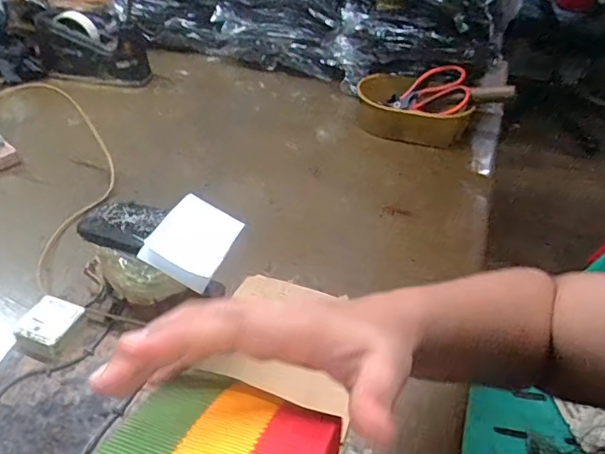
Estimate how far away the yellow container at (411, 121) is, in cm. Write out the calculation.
Edge pixels: (357, 91), (473, 112)
Actual size ~ 19.6 cm
Size in pixels = sqrt((473 - 357)**2 + (112 - 91)**2) = 118 px
Focal length ~ 500 px
Distance = focal length * actual size / size in pixels = 500 * 19.6 / 118 = 83.1 cm
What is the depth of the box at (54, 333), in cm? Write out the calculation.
Edge pixels: (27, 355), (80, 305)
Actual size ~ 6.7 cm
Size in pixels = sqrt((80 - 27)**2 + (355 - 305)**2) = 73 px
Distance = focal length * actual size / size in pixels = 500 * 6.7 / 73 = 45.9 cm
